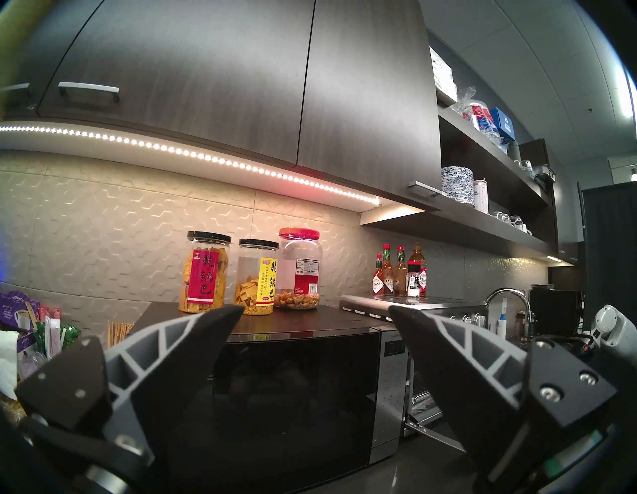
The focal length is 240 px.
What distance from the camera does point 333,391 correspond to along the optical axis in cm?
40.0

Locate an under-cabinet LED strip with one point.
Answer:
(193, 155)

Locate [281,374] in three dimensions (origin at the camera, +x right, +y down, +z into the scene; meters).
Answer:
(-0.054, 0.196, 0.355)

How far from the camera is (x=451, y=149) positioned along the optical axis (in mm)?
1000

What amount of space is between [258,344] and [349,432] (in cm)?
26.1

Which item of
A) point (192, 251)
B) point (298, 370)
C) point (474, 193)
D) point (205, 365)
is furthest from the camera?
point (474, 193)

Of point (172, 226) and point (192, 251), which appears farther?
point (172, 226)

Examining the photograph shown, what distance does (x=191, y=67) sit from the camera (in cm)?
36.2

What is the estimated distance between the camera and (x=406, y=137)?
61.3cm

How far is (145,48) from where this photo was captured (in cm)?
32.1

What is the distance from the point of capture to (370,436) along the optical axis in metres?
0.43

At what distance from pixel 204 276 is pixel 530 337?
199.5 centimetres

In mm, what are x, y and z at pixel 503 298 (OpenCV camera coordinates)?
(1294, 366, 1539)

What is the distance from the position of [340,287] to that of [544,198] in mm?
1656

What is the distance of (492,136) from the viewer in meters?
1.03

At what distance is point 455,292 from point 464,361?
1.45 metres

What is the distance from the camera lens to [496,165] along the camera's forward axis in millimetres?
1078

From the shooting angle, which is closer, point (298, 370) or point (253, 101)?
point (298, 370)
